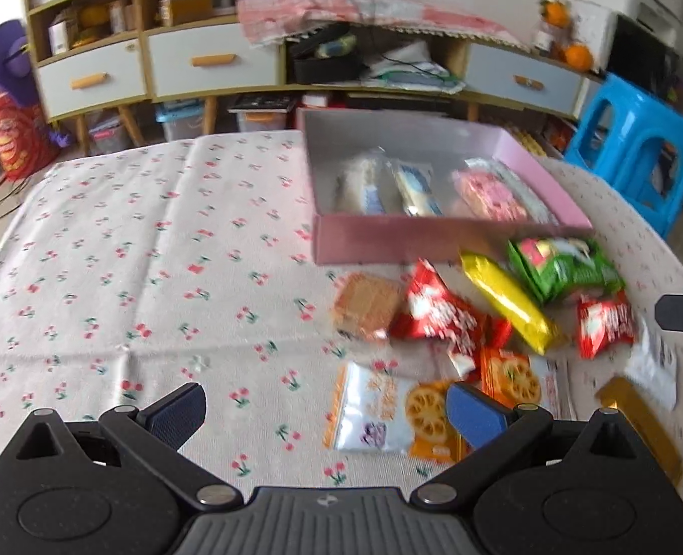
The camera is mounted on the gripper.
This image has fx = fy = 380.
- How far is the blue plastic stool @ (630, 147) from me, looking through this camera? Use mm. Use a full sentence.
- The estimated depth of the blue plastic stool @ (630, 147) from the camera is 738 mm.
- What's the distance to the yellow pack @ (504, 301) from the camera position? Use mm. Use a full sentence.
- The yellow pack @ (504, 301) appears at a camera distance of 220 mm.
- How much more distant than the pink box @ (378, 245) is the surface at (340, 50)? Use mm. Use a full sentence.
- From the viewpoint, the surface at (340, 50) is farther than the pink box @ (378, 245) by approximately 617 mm.
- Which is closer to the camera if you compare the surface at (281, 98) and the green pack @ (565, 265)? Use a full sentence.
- Between the green pack @ (565, 265) and the surface at (281, 98), the nearer to the camera turns out to be the green pack @ (565, 265).
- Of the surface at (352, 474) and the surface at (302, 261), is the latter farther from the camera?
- yes
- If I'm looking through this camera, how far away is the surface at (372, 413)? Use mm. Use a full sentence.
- From the viewpoint of this photo, the surface at (372, 413) is 185 mm away.
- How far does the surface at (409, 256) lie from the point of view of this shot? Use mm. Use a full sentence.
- The camera sees the surface at (409, 256) at a depth of 278 mm.
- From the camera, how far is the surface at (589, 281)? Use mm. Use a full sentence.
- Seen from the camera, the surface at (589, 281) lies at a depth of 243 mm.
